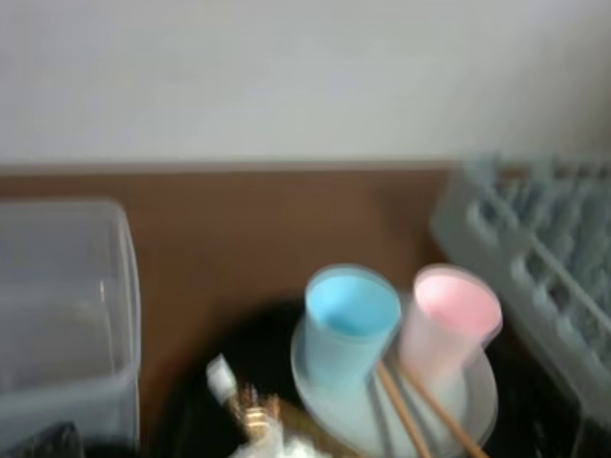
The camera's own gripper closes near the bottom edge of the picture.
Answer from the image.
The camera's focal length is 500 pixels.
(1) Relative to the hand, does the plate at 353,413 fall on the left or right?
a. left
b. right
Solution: b
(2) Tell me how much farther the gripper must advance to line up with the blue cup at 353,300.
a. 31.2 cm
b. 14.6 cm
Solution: a
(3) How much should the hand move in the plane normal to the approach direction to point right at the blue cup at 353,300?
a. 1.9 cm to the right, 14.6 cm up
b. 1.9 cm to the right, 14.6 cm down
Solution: b
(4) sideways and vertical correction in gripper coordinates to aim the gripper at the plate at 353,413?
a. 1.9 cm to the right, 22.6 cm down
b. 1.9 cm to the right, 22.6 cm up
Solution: a
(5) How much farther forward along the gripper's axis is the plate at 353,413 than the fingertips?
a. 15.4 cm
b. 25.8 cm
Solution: b
